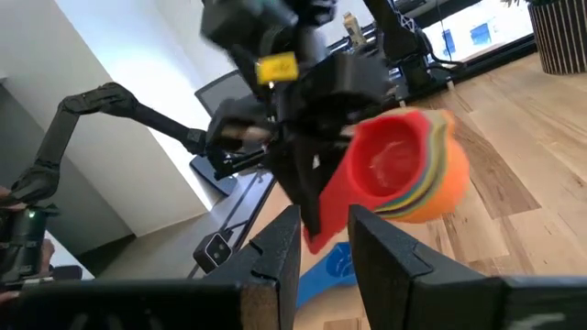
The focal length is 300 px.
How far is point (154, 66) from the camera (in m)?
3.127
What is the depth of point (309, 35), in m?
0.287
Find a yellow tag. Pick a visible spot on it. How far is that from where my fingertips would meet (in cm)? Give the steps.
Where the fingertips would meet: at (329, 217), depth ≈ 10.9 cm
Yellow tag: at (278, 65), depth ≈ 26.5 cm
Ahead = object depth - fingertip depth = 26.5 - 10.9 = 15.6 cm
Right of the fingertips ≈ -3.0 cm
Down from the fingertips ≈ -10.8 cm
Distance = √(ahead² + right² + down²) = √(15.6² + (-3.0)² + (-10.8)²) = 19.2 cm
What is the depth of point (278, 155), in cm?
24.6
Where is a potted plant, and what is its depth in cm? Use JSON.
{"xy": [557, 15], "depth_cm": 43.8}
